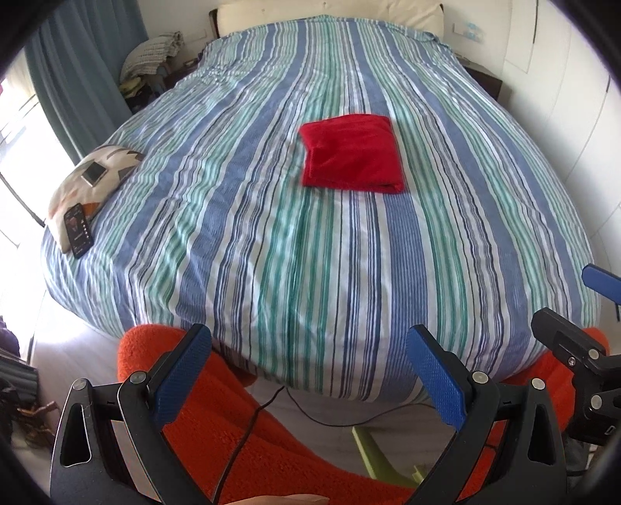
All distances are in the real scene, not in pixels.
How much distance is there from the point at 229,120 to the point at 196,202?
13.21 inches

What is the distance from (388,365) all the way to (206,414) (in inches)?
9.28

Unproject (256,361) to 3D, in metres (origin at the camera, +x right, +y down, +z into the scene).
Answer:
(-0.072, 0.152, 0.318)

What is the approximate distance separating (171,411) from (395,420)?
76.3 cm

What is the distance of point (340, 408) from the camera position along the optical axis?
24.51 inches

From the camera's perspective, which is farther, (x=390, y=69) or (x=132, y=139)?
(x=390, y=69)

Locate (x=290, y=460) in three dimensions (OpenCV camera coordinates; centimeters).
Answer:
(-1.5, 20.1, 17.2)

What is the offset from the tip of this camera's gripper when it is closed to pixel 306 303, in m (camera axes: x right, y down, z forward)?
(0.001, 0.028, 0.187)

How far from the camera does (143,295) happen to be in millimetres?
339

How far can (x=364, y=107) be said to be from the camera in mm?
558

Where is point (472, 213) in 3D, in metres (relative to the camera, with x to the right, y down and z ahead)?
(0.302, -0.078, 0.351)

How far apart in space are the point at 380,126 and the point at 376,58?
0.91 meters

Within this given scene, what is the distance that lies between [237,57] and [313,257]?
60.90 inches

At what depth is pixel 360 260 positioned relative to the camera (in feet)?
1.10

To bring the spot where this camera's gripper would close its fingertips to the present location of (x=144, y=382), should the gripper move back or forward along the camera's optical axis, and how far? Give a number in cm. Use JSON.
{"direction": "back", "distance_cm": 7.0}

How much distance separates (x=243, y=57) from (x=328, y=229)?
147.1 cm

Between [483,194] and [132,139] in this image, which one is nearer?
[483,194]

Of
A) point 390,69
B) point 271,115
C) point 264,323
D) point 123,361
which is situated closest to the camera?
point 123,361

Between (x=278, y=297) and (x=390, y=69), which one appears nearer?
(x=278, y=297)

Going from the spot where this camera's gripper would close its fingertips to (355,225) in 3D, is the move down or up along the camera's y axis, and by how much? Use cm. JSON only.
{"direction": "up", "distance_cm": 8.4}

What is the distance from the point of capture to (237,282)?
342 millimetres

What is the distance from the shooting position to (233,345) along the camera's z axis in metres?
0.32

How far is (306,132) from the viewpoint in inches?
17.52

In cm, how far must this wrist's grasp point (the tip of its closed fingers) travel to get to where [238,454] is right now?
16.8

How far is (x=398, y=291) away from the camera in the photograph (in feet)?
1.00

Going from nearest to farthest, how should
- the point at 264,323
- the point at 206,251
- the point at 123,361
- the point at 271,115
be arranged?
the point at 123,361
the point at 264,323
the point at 206,251
the point at 271,115

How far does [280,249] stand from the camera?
0.36 metres
